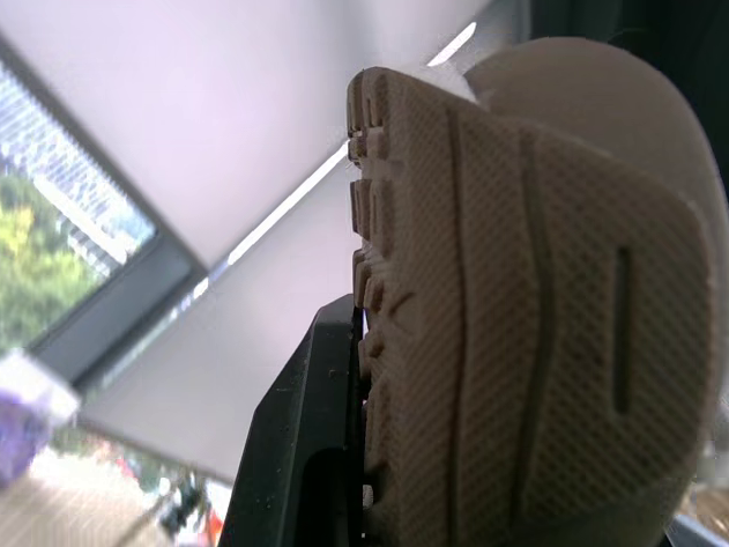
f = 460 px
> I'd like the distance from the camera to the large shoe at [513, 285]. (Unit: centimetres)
5.2 cm
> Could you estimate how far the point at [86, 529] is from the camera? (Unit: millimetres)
547 mm
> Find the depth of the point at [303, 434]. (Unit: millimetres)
62 mm
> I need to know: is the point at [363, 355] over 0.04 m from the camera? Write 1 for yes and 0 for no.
1
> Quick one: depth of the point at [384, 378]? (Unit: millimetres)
62 mm
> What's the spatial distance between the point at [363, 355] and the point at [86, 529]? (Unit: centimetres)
65.6 cm
